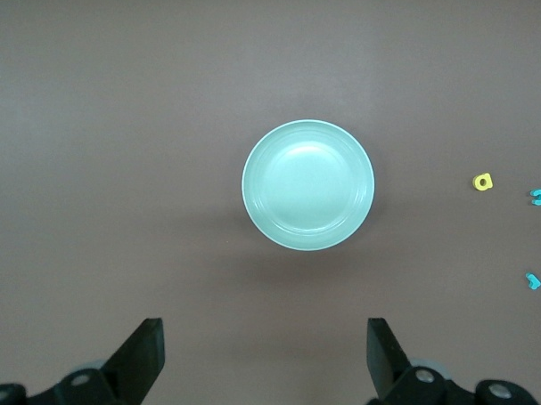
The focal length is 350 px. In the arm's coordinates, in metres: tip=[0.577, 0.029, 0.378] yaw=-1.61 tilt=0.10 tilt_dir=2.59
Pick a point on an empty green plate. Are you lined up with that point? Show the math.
Empty green plate: pixel (309, 185)
Going straight down, the gripper lands at: (293, 193)
Error right in the image ≈ 0.026 m
Error up in the image ≈ 0.011 m
Image right, in the arm's axes = (cos(yaw), sin(yaw)) = (cos(-1.61), sin(-1.61)) = (-0.039, -0.999)
Image up, in the arm's axes = (-sin(yaw), cos(yaw)) = (0.999, -0.039)
Move = error right × image right + error up × image up = 0.026 × (-0.039, -0.999) + 0.011 × (0.999, -0.039) = (0.010, -0.026) m
Target = tip + move = (0.577, 0.029) + (0.010, -0.026) = (0.587, 0.003) m
Distance to move = √(0.010² + (-0.026)²) = 0.028 m
Lined up (within 0.02 m)? 0.028 ≥ 0.02, so no
